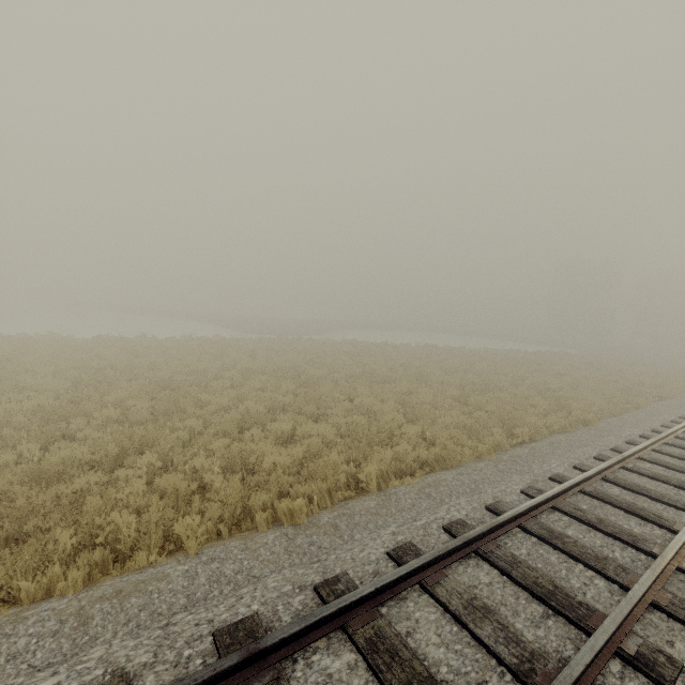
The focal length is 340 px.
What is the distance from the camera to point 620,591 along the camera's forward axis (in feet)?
13.5

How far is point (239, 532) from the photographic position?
546cm

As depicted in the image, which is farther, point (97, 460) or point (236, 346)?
point (236, 346)

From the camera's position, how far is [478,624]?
3.47 meters

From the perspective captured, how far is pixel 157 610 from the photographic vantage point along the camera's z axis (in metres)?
3.58

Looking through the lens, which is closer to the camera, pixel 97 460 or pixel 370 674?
pixel 370 674

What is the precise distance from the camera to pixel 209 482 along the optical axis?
6.57 m

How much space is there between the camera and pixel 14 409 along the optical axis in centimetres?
944

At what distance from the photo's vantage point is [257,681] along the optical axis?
9.17 ft

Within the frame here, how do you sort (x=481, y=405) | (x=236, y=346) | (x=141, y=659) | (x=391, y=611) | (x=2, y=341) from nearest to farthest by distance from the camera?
(x=141, y=659) < (x=391, y=611) < (x=481, y=405) < (x=2, y=341) < (x=236, y=346)

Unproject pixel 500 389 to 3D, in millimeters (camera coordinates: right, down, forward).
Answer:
(8304, 2449, 18016)

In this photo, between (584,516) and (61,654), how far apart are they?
691 centimetres

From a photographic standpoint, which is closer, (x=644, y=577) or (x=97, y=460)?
(x=644, y=577)

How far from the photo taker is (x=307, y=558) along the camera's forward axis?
176 inches

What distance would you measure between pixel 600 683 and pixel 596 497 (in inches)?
155

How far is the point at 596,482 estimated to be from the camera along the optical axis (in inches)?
272

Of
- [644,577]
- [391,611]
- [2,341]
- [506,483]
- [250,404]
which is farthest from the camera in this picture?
[2,341]

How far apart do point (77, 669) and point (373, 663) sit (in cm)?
249

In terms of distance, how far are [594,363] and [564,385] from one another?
13.7 metres

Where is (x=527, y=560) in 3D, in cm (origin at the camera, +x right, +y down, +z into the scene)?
(244, 288, 453)

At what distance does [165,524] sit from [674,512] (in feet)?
28.0

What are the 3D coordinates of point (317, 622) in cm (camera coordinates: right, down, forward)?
(-23, 261, 320)
